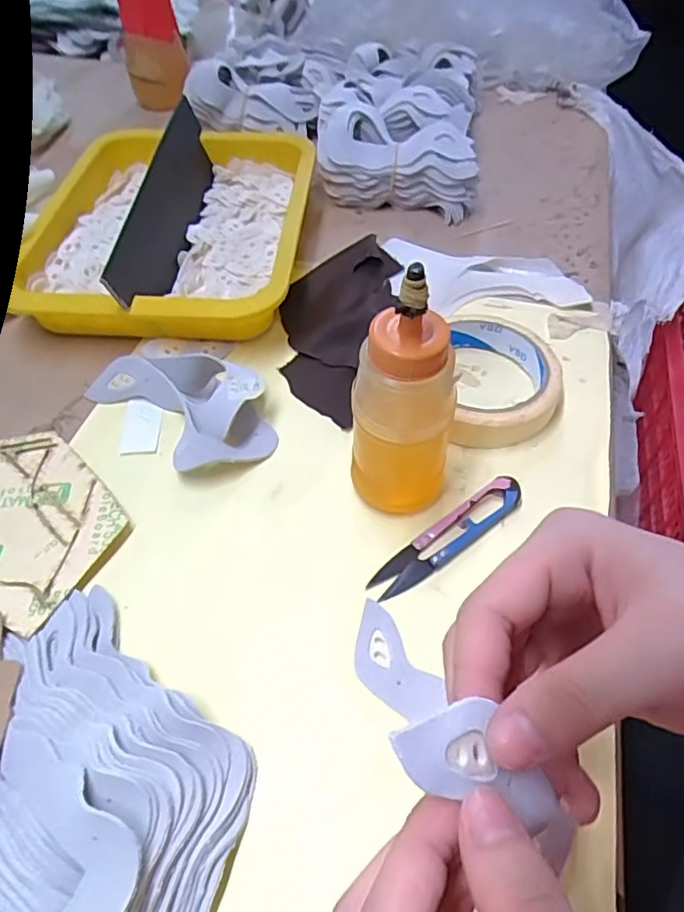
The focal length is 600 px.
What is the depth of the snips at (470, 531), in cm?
31.5
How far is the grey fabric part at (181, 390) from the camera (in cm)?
36.3
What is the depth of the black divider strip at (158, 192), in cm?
44.9
